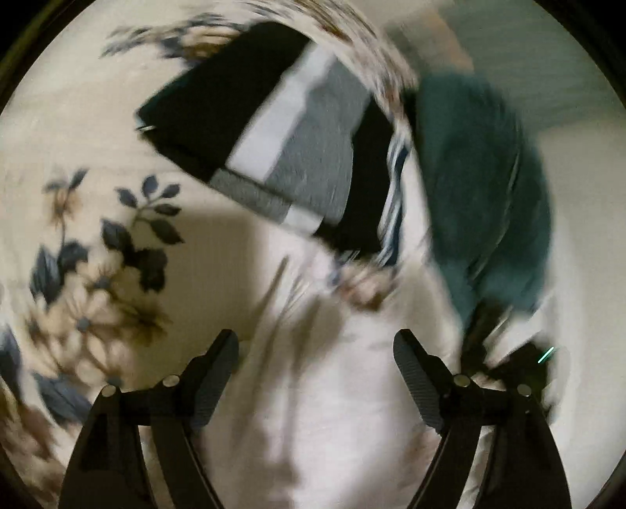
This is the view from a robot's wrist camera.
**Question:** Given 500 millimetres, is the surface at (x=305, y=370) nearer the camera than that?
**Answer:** yes

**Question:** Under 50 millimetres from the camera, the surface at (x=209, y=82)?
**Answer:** no

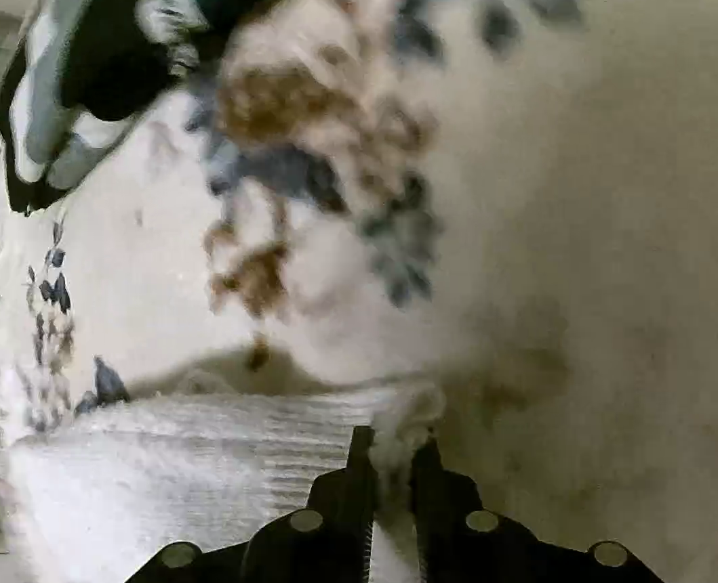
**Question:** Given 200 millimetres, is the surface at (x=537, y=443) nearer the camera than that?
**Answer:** yes

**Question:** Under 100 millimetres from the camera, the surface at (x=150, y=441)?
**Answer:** no

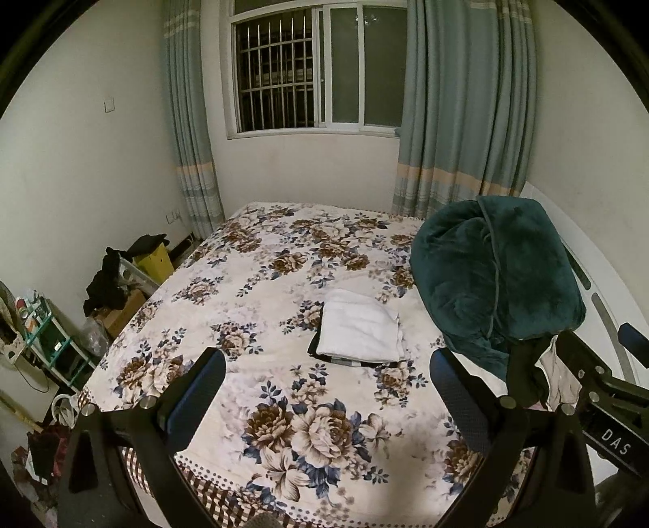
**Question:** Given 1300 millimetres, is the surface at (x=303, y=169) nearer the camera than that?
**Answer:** no

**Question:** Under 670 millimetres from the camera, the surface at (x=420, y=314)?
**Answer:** no

